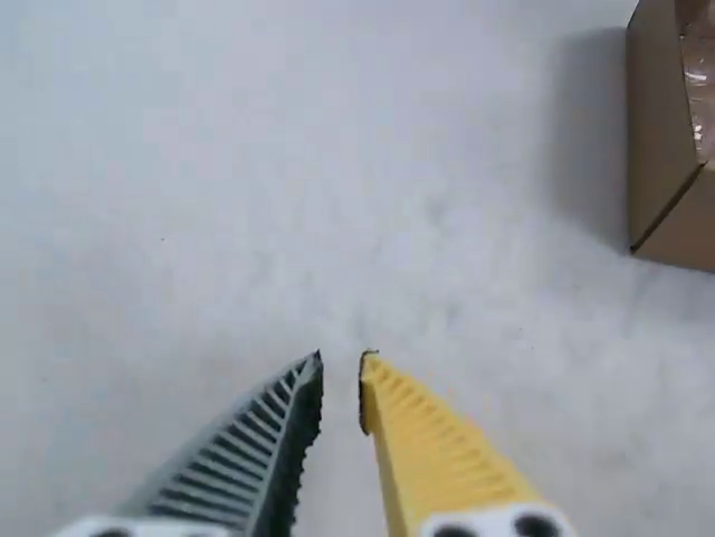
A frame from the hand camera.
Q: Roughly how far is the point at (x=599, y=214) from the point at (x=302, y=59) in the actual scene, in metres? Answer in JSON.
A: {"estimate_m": 0.169}
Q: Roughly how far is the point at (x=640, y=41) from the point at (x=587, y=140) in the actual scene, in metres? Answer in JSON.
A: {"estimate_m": 0.058}
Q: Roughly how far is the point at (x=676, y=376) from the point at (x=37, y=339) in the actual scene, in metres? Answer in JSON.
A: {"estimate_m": 0.236}
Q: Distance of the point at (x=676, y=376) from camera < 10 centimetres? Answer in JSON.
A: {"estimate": false}
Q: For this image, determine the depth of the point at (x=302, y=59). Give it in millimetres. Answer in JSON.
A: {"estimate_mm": 271}
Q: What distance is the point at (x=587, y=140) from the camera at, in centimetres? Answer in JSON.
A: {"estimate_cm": 23.7}
